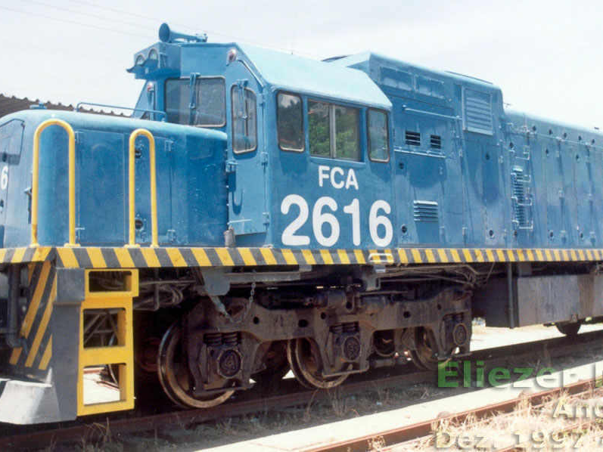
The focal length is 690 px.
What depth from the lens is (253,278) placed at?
689 cm

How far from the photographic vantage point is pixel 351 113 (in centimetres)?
747

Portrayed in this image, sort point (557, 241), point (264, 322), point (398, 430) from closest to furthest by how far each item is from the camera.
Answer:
1. point (398, 430)
2. point (264, 322)
3. point (557, 241)

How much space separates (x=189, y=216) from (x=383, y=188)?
220 centimetres

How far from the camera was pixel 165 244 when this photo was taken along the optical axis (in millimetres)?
6718

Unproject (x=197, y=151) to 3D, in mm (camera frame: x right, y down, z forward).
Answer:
(-1033, -741, 6977)

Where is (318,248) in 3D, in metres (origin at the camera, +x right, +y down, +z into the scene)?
(0.18, 0.23, 7.08)

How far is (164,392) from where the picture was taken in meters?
7.85

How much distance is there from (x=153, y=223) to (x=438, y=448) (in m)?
3.14

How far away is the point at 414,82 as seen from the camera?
8817 millimetres

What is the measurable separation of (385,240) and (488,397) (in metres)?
2.38

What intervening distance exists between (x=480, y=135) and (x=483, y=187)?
0.75m

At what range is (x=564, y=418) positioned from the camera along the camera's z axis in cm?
675

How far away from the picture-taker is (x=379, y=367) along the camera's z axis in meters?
10.2

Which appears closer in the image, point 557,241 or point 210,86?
point 210,86

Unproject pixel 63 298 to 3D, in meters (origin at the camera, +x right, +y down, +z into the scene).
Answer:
(-1.85, 0.56, 5.53)

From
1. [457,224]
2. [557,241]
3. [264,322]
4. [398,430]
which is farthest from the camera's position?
[557,241]

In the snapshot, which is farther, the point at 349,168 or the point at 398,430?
the point at 349,168

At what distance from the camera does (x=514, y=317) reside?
9.72 meters

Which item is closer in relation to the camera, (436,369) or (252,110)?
(252,110)

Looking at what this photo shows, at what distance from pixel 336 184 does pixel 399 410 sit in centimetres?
268

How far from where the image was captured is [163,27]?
765 cm

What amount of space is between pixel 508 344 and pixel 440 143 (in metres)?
6.16
